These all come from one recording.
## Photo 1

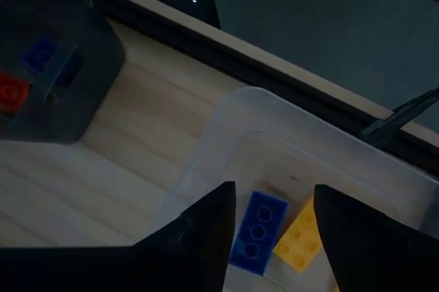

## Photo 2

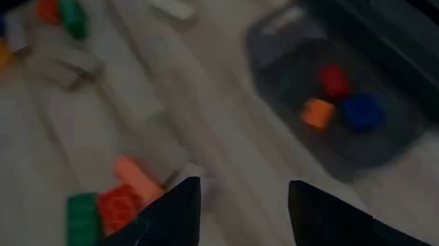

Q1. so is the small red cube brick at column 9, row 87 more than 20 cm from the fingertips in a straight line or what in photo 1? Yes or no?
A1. Yes

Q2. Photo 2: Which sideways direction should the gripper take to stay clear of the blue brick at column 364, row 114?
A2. Left

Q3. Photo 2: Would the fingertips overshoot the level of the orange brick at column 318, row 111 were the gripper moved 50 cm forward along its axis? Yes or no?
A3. Yes

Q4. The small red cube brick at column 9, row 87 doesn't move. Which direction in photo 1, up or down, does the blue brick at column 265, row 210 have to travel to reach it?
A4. Up

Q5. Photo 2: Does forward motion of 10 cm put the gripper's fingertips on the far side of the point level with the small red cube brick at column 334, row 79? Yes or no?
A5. No

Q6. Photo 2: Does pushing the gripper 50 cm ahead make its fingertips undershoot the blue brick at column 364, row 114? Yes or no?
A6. No

